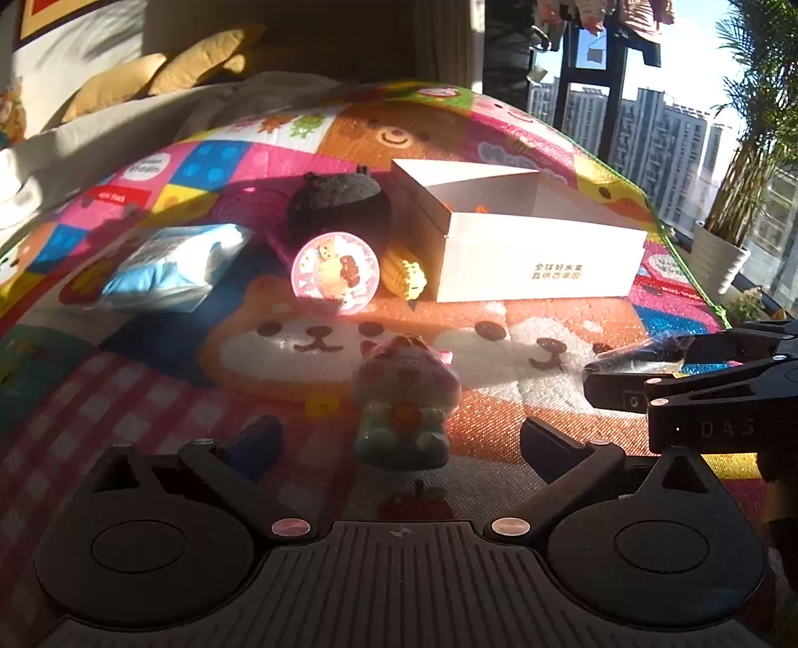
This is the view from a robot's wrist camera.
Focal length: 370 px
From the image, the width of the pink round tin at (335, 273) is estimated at 6 centimetres.
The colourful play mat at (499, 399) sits 19 centimetres from the camera.
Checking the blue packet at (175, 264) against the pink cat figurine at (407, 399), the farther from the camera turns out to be the blue packet.
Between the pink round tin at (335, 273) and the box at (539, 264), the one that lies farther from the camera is the box.
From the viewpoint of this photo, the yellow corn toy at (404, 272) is 25 centimetres away.
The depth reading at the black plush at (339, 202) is 27 centimetres.
